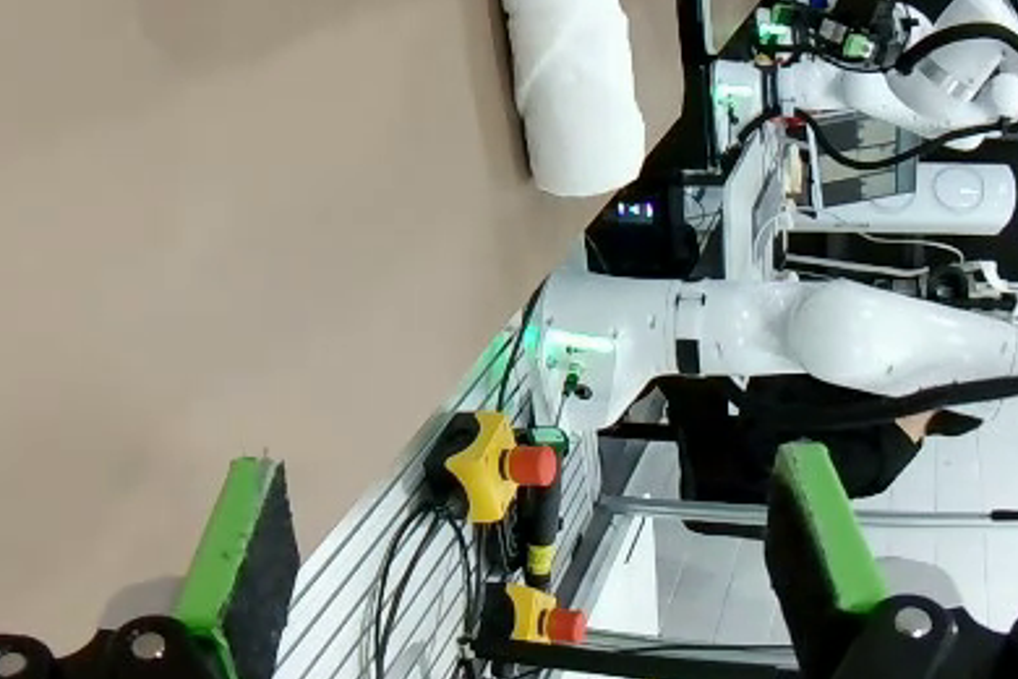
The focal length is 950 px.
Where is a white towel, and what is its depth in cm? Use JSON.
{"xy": [557, 35], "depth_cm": 59.4}
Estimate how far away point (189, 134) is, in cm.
34.3
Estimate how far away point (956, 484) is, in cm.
320.6
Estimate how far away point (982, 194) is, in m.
3.788
